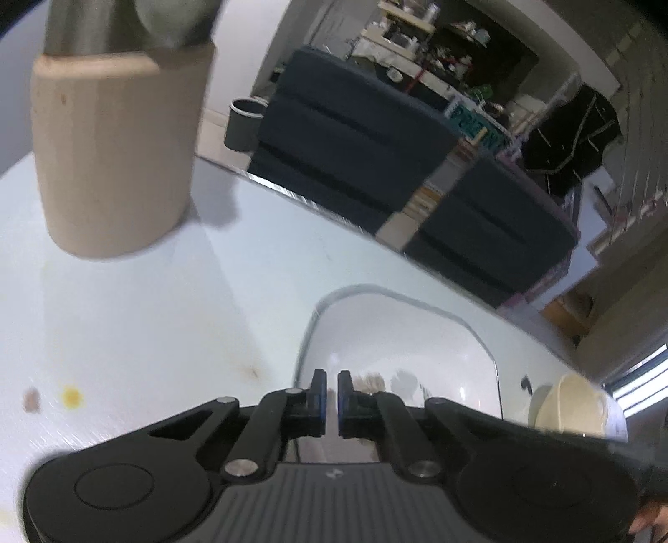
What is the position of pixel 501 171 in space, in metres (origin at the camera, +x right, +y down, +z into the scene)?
(0.360, -0.284, 0.556)

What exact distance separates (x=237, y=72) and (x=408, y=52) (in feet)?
3.212

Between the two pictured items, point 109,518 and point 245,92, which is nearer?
point 109,518

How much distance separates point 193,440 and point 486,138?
6.149 feet

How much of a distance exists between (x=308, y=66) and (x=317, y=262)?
0.474 meters

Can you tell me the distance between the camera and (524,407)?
322 mm

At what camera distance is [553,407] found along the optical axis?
26.9cm

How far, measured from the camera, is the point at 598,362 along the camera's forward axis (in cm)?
199.8

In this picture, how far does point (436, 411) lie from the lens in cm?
8.9

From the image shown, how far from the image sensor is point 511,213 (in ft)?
2.038

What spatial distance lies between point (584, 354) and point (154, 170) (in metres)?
3.220

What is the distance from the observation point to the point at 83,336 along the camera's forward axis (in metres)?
0.164

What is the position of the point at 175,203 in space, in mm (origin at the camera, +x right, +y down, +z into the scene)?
(-130, -83, 224)

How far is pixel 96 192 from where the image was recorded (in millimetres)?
151

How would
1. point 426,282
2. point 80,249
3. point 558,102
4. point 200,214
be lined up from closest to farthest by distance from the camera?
point 80,249 → point 200,214 → point 426,282 → point 558,102

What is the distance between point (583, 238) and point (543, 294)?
60.3 cm

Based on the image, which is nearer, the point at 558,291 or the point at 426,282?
the point at 426,282

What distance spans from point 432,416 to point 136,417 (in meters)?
0.174

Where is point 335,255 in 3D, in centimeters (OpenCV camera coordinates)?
(0.2, -5.0, 31.3)

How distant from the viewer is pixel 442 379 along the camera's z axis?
261 millimetres

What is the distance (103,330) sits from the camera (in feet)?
0.572

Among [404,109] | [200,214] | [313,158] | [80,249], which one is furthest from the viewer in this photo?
[313,158]

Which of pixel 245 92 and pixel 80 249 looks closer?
pixel 80 249
